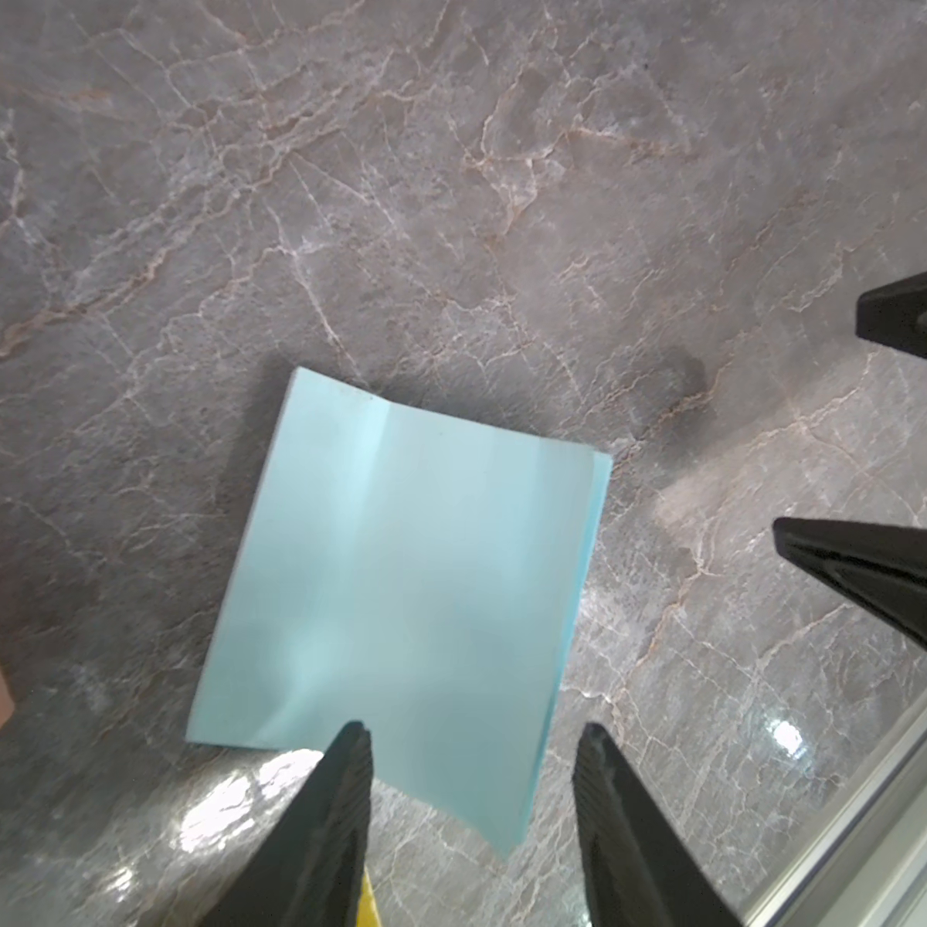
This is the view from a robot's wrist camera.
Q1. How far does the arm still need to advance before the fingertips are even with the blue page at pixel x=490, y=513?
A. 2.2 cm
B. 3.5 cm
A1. B

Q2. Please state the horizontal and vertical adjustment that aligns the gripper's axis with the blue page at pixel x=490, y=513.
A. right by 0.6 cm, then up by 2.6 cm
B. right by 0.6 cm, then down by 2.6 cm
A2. A

